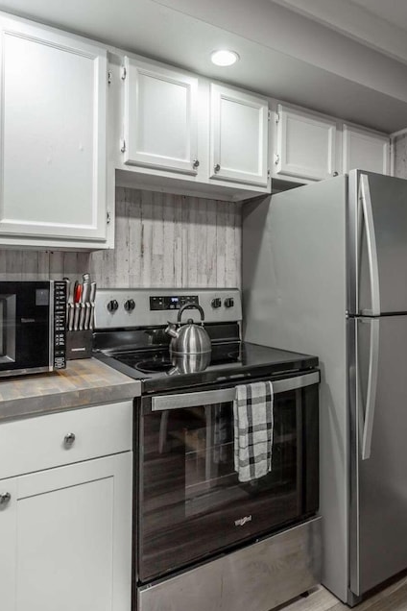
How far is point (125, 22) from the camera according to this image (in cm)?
160

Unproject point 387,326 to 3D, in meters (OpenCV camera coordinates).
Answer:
(0.75, 0.08, 1.86)

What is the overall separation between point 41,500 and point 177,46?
1.64 metres

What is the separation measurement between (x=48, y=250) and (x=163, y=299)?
1.85 feet

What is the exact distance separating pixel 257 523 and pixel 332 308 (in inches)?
34.0

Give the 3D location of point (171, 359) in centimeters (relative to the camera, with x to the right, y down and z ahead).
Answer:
(-13, 22, 196)

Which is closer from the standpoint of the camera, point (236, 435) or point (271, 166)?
point (236, 435)

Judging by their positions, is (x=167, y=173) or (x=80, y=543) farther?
(x=167, y=173)

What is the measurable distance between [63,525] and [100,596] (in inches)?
10.7

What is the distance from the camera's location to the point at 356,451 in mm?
1836

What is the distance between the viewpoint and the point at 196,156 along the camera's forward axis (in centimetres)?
193

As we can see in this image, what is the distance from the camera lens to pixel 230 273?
97.2 inches

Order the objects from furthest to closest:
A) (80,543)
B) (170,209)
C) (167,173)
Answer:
(170,209)
(167,173)
(80,543)

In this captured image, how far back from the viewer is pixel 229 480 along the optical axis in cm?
173

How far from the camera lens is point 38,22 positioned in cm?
160

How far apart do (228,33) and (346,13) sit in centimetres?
66

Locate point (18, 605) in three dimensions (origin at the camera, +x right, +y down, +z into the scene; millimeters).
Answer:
(-515, 836, 1400)

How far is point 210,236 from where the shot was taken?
7.86ft

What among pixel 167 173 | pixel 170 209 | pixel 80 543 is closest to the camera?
pixel 80 543

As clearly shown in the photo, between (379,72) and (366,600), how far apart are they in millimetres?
2300

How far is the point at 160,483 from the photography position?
1569 mm

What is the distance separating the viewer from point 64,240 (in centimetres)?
169
